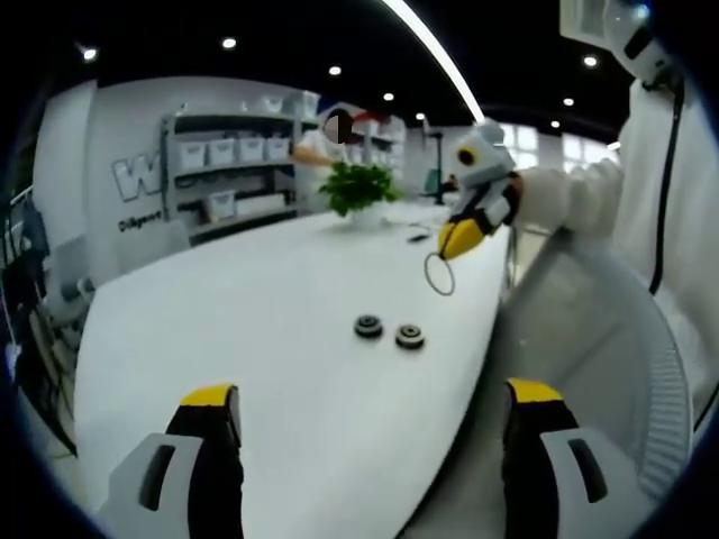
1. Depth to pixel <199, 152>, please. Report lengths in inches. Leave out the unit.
60.2
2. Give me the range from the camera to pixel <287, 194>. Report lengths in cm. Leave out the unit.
292.9
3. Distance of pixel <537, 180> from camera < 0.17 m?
nope
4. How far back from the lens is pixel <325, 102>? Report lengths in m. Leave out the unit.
3.036
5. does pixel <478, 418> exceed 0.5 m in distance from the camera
nope
